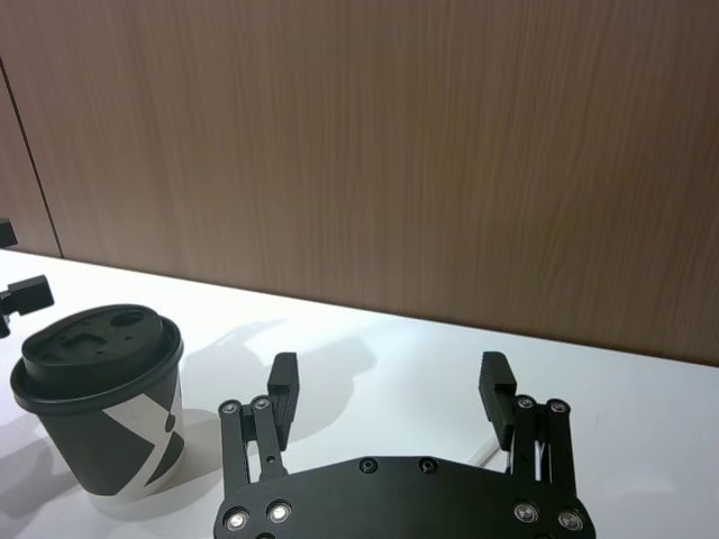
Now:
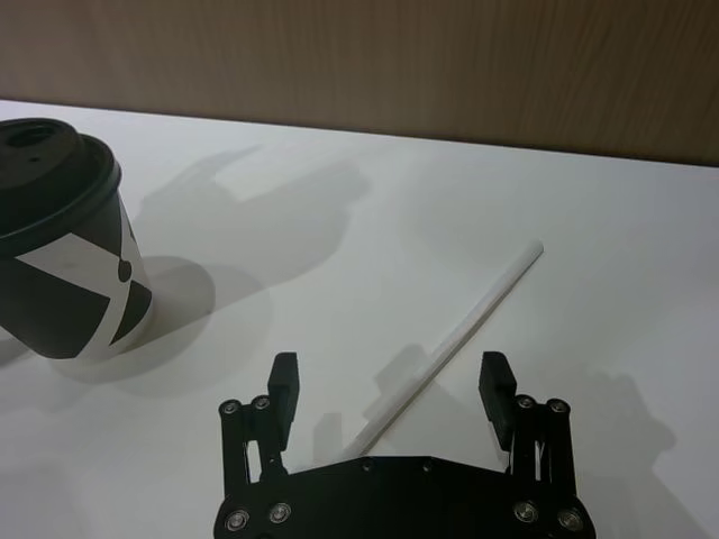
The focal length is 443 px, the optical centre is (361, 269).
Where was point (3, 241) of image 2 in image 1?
[98, 398]
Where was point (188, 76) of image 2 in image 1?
[237, 258]
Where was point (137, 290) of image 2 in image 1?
[175, 439]
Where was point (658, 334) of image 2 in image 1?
[620, 515]
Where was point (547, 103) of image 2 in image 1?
[525, 299]
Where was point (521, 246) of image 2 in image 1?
hidden
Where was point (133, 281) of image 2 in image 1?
[174, 431]
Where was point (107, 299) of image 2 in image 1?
[152, 445]
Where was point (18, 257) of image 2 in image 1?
[104, 410]
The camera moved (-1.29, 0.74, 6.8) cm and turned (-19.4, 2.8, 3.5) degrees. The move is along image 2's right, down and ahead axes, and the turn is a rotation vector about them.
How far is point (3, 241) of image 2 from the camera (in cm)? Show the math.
In image 1: (98, 398)
Lens distortion: small
With the camera's turn undone = (98, 398) rotated by (19.4, -2.8, -3.5) degrees = (84, 262)
Shift in x = 84 − 3 = 81 px
Pixels from centre = 84 − 361 = -277 px
Depth = (focal length × move right − pixels from centre × move ahead) / shift = (443 × (-1.29) − (-277) × 6.8) / 81 = (-571.47 − (-1883.6)) / 81 = 1312.13 / 81 = 16.2 cm
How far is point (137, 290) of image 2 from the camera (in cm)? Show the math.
In image 1: (175, 439)
Lens distortion: small
With the camera's turn undone = (175, 439) rotated by (19.4, -2.8, -3.5) degrees = (169, 294)
Shift in x = 169 − 137 = 32 px
Pixels from centre = 169 − 361 = -192 px
Depth = (focal length × move right − pixels from centre × move ahead) / shift = (443 × (-1.29) − (-192) × 6.8) / 32 = (-571.47 − (-1305.6)) / 32 = 734.13 / 32 = 22.9 cm
